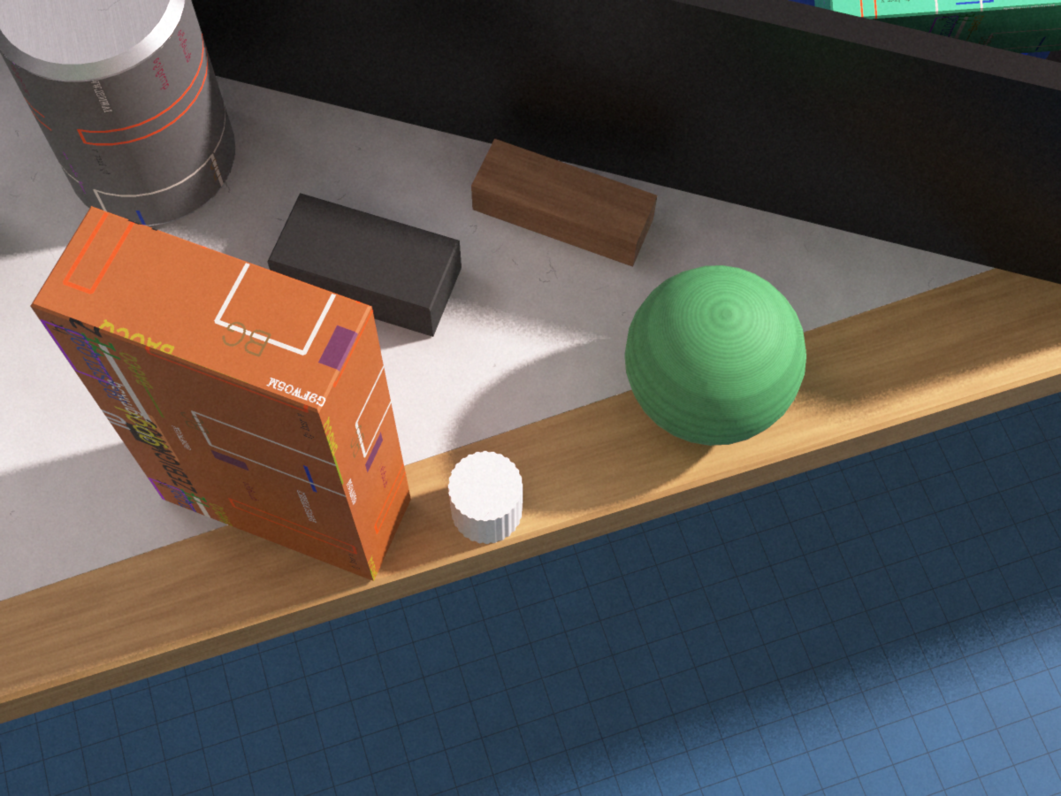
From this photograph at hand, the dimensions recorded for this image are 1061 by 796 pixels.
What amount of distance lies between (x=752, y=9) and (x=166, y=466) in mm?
270

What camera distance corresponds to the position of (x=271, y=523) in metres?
0.52

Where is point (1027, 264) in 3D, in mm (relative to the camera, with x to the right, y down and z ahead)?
(211, -57, 589)

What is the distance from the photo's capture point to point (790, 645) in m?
1.29

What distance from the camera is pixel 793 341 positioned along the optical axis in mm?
519

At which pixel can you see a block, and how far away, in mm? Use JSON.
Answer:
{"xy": [563, 202], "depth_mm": 587}

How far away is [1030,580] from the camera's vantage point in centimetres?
132.2

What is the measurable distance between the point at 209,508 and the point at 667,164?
240 millimetres

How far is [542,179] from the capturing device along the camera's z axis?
0.59 meters

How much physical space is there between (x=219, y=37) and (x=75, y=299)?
0.24 meters

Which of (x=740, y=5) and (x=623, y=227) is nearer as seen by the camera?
(x=740, y=5)

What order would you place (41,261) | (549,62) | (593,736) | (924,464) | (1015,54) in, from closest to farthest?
(1015,54) < (549,62) < (41,261) < (593,736) < (924,464)

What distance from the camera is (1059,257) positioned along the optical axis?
57.9 centimetres

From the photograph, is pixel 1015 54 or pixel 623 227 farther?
pixel 623 227

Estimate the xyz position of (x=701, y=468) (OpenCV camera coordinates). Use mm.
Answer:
(69, 28, 560)

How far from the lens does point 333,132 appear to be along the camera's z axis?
624mm

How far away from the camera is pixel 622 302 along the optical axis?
1.935ft

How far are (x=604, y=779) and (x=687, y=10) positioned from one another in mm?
881
